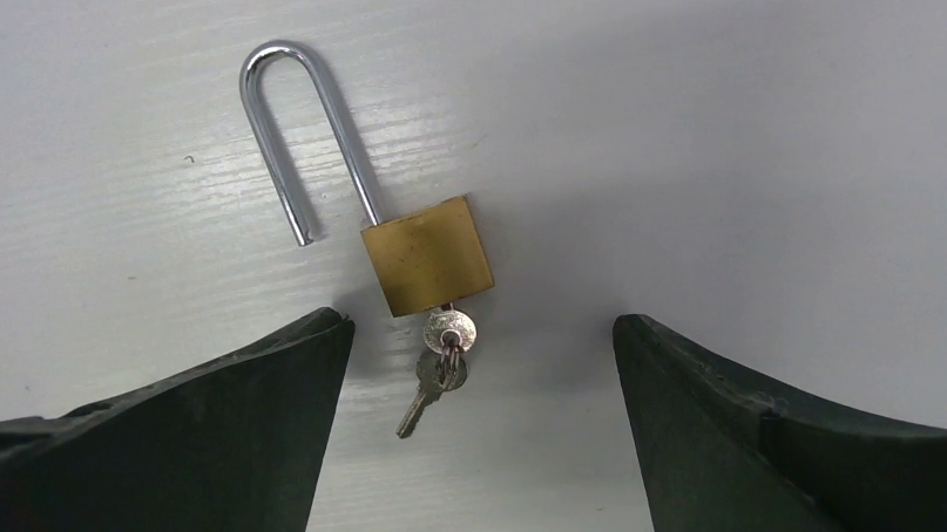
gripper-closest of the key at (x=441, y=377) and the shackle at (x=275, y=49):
key
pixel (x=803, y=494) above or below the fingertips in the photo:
below
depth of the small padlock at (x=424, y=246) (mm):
141
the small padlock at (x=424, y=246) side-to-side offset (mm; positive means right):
-15
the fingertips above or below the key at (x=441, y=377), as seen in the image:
above
